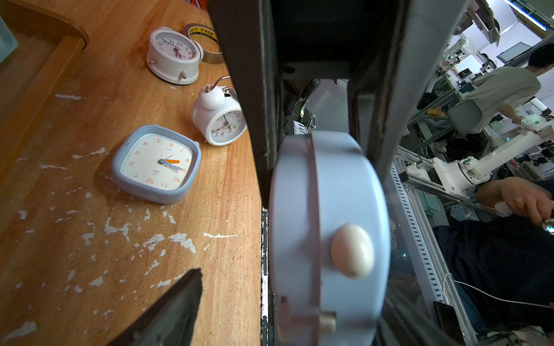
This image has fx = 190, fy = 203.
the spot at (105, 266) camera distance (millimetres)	212
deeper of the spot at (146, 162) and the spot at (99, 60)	spot at (99, 60)
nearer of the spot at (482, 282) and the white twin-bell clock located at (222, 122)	white twin-bell clock located at (222, 122)
